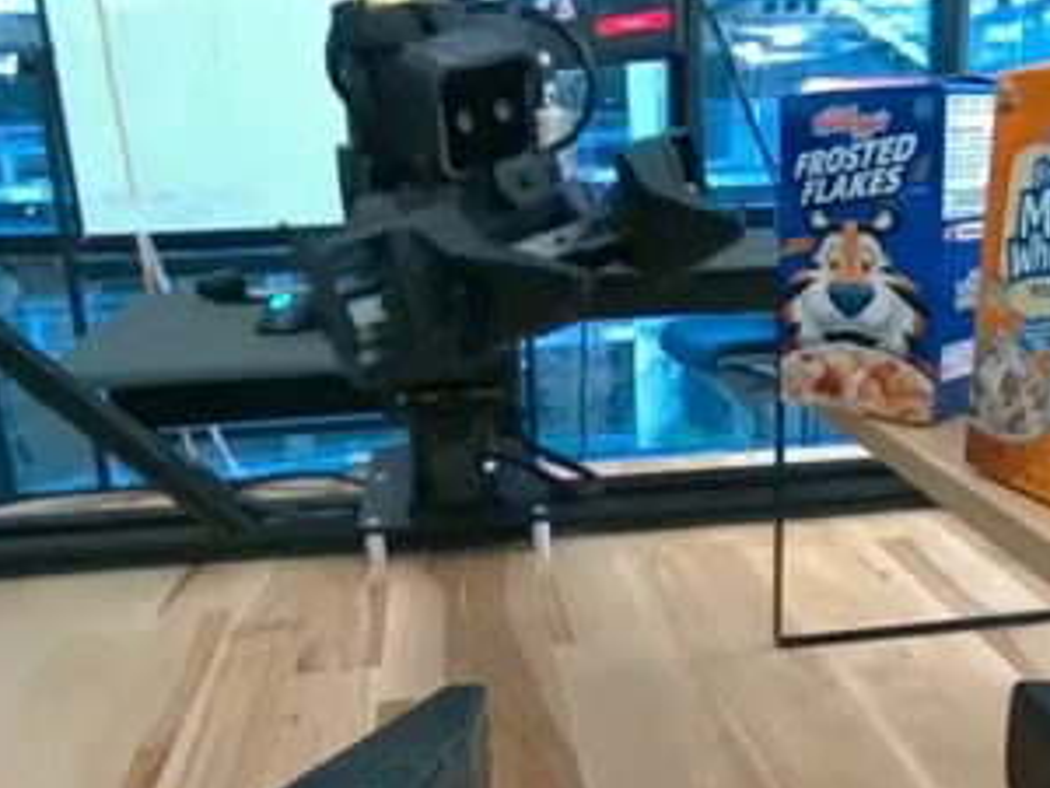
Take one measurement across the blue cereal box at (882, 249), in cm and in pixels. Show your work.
Real span ≈ 12.4 cm
Endpoints: (877, 414), (888, 81)
Span in the image = sqrt((888 - 877)^2 + (414 - 81)^2) = 333 px
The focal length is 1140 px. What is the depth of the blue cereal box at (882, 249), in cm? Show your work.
Depth = focal length * real span / span in the image = 1140 * 12.4 / 333 = 42.5 cm
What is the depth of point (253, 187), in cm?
310.4
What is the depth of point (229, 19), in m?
2.961
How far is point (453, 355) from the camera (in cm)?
42.7
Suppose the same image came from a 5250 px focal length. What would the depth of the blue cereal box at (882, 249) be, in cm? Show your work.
Depth = focal length * real span / span in the image = 5250 * 12.4 / 333 = 195.5 cm
